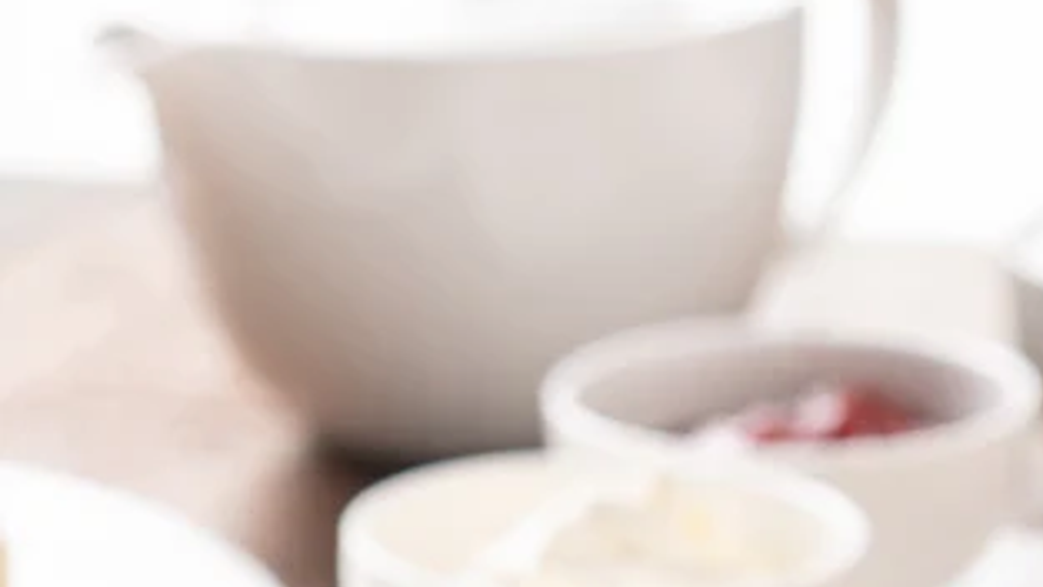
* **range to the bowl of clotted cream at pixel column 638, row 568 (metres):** 1.052
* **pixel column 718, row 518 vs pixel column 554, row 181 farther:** pixel column 554, row 181
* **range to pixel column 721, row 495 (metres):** 1.085
